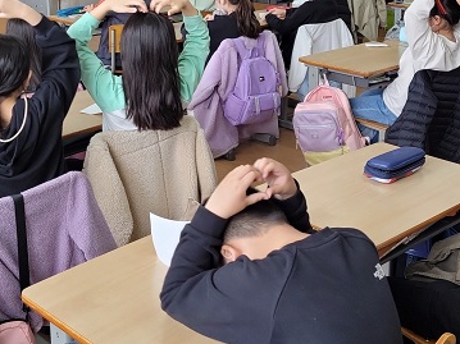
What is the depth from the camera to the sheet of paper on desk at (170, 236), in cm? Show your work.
Edges: (168, 218), (168, 267)
Actual size across the view ≈ 11.4 cm
Size in the image = 267 - 218 = 49 px
Focal length ≈ 700 px
Distance from the camera = focal length × actual size / size in the image = 700 × 11.4 / 49 = 162.9 cm
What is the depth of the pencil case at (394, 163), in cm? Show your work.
Edges: (366, 176), (425, 153)
Actual size across the view ≈ 19.8 cm
Size in the image = √((425 - 366)² + (176 - 153)²) = 63 px
Distance from the camera = focal length × actual size / size in the image = 700 × 19.8 / 63 = 220.0 cm
